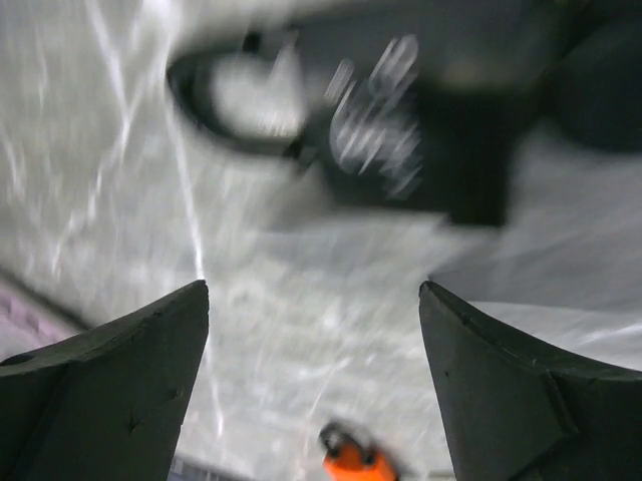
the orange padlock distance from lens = 257 millimetres
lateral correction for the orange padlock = 22 millimetres right
